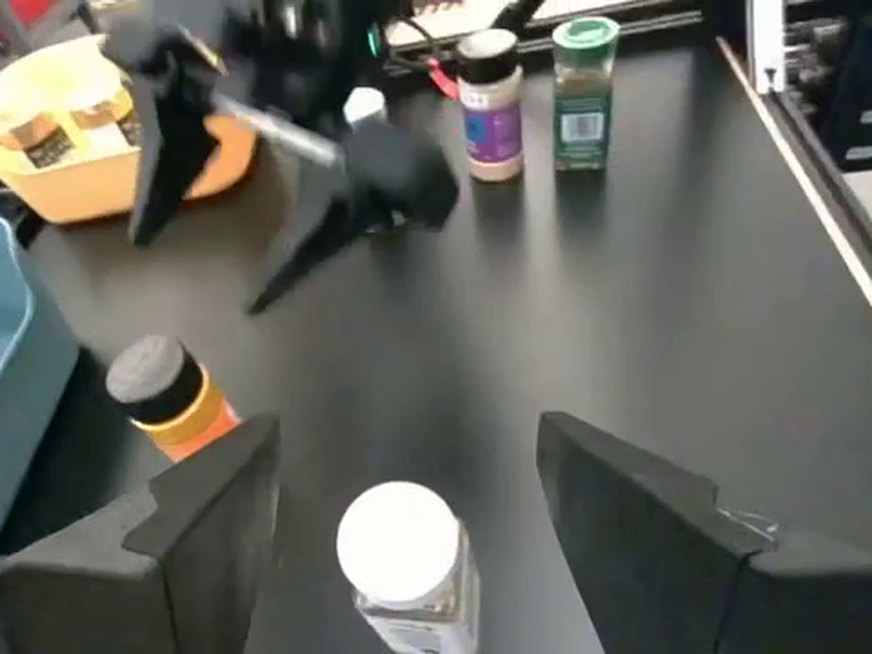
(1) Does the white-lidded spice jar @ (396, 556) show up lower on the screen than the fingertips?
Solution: yes
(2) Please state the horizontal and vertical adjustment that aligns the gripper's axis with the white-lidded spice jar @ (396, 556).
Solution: right 0.004 meters; down 0.094 meters
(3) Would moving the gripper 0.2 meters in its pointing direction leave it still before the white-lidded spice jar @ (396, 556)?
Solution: no
